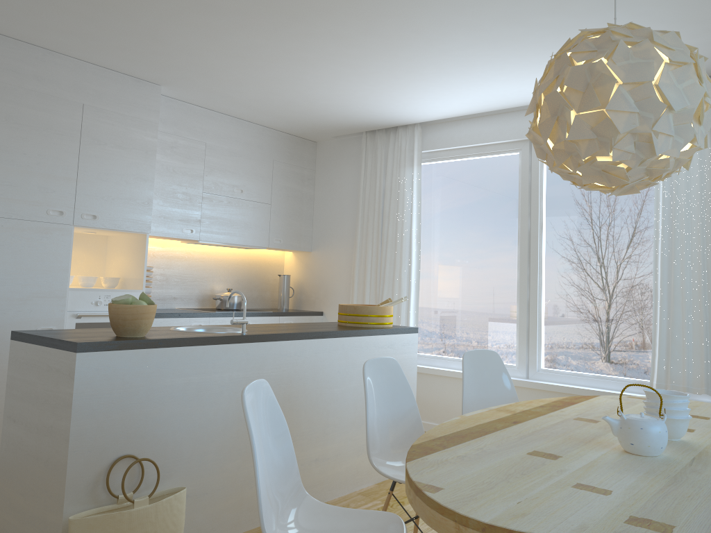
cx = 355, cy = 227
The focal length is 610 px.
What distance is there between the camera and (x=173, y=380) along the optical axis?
2.70 metres

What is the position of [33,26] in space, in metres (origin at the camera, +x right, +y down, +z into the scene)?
(-1.95, -1.22, 3.72)

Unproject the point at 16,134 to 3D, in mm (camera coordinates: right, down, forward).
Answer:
(-2169, -593, 3929)

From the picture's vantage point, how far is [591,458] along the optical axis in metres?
1.83

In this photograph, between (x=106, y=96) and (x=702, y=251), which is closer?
(x=702, y=251)

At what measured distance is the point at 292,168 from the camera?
20.2 ft

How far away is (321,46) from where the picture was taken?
3865mm

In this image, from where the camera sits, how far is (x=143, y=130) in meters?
4.64

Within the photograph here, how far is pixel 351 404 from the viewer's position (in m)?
3.65

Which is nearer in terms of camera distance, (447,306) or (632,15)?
(632,15)

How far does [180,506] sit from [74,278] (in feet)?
9.06

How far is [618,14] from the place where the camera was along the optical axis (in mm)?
3255

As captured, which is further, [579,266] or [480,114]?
[480,114]

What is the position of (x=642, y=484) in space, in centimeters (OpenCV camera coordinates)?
(75, 67, 160)

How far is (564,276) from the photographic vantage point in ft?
15.6

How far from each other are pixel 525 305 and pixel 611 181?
2.86 m

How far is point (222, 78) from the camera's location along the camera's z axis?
4535 mm

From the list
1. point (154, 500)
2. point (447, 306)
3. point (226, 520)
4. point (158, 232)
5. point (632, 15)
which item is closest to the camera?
point (154, 500)

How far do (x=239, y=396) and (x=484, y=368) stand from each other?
130 centimetres

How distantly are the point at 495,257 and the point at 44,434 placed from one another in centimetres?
365

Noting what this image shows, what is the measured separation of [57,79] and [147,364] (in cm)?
248

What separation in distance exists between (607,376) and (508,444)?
2871 mm

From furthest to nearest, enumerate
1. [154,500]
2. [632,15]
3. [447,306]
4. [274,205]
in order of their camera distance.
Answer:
[274,205]
[447,306]
[632,15]
[154,500]
